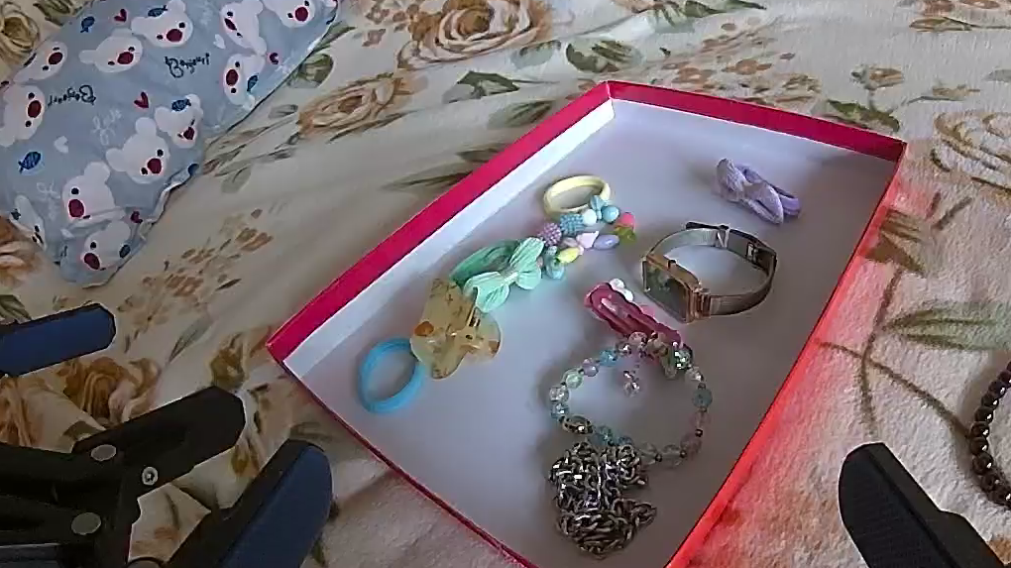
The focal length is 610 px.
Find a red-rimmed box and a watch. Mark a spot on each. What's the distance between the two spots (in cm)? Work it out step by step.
Red-rimmed box: pixel (477, 440), depth ≈ 24.4 cm
Watch: pixel (669, 284), depth ≈ 27.4 cm
Difference in the image plane ≈ 10.5 cm
Depth difference = 27.4 - 24.4 = 3.0 cm
Straight-line distance = sqrt(difference in the image plane^2 + depth difference^2) = sqrt(10.5^2 + 3.0^2) = 10.9 cm
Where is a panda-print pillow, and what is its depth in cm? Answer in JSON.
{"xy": [80, 150], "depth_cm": 46.3}
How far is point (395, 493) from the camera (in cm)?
23.2
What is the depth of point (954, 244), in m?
0.270
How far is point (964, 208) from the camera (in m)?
0.284
